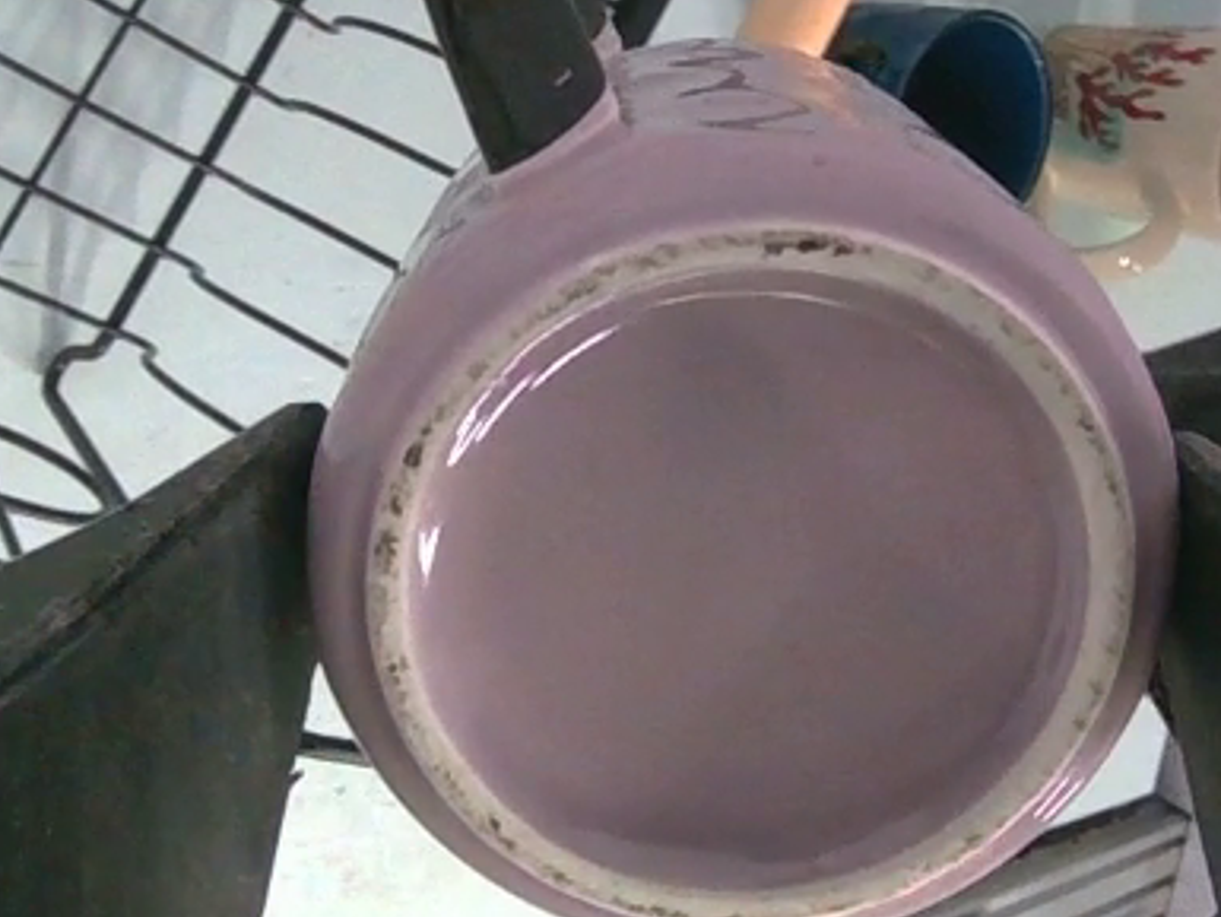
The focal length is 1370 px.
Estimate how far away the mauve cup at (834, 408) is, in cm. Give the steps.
True span ≈ 7.3 cm
Edges: (358, 349), (1170, 451)
Apparent span = sqrt((1170 - 358)^2 + (451 - 349)^2) = 818 px
Depth = focal length * true span / apparent span = 1370 * 7.3 / 818 = 12.2 cm
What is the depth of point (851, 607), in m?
0.13
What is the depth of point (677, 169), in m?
0.12
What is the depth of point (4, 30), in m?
0.36
